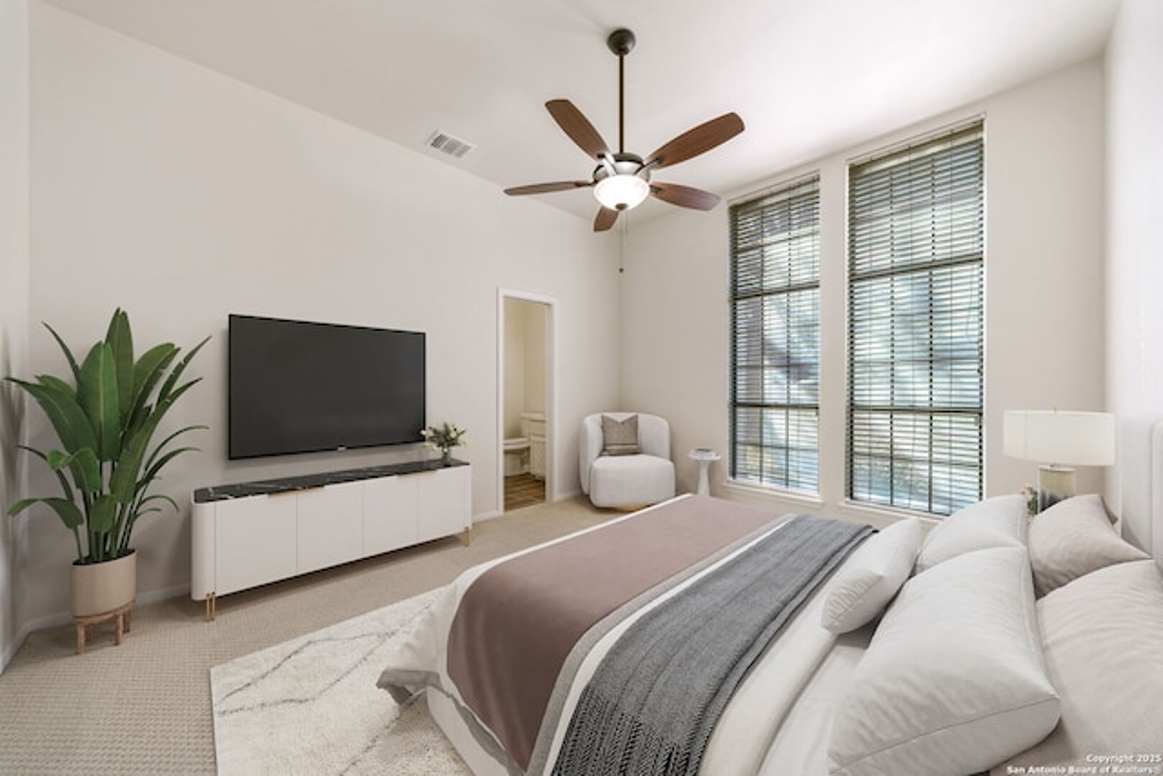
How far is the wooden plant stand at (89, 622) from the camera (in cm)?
213.9
